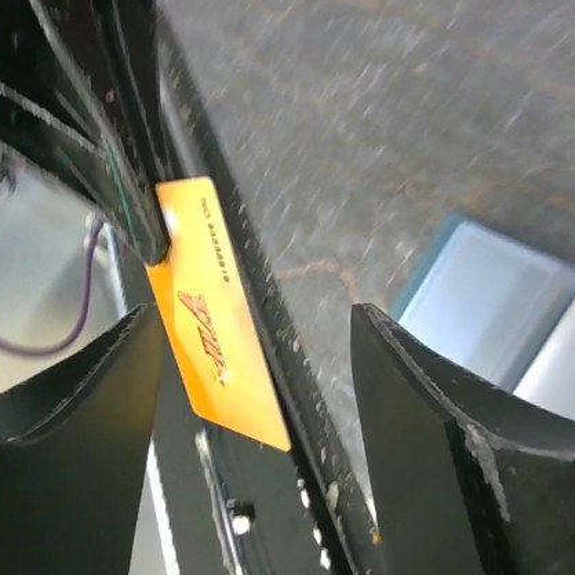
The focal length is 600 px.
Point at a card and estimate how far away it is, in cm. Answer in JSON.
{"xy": [221, 313], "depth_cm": 17.9}
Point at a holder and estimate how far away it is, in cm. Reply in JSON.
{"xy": [561, 341], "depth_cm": 25.3}
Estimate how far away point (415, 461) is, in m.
0.081
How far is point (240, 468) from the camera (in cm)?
37.9
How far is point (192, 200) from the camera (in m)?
0.170
